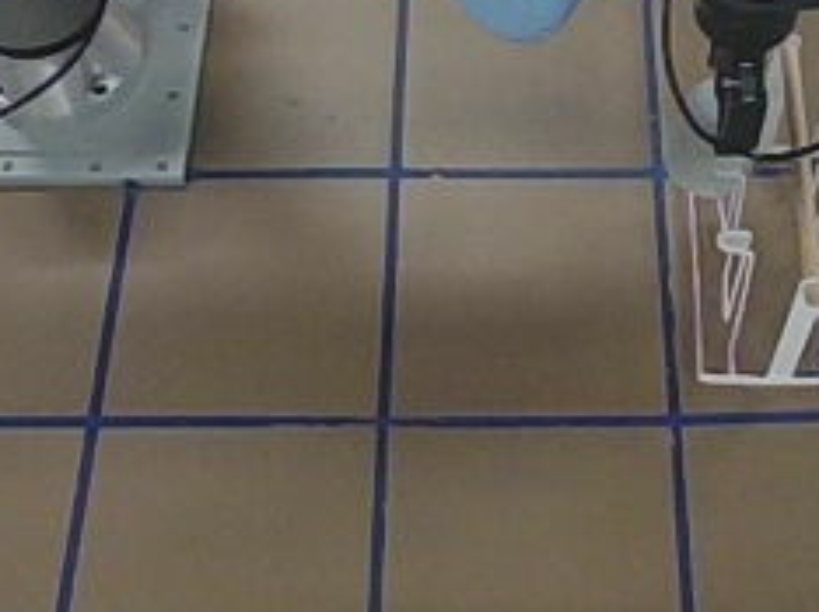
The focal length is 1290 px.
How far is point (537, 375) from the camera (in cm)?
108.5
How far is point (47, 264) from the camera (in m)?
1.14
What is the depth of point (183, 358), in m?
1.09
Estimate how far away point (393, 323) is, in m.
1.11
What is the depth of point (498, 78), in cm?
123.1
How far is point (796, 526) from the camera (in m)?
1.02
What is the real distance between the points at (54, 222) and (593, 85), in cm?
51.0
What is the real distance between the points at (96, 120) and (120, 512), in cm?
37.1
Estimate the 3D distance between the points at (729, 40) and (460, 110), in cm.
37.4
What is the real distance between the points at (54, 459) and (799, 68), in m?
0.68
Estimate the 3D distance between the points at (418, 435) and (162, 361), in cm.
22.8
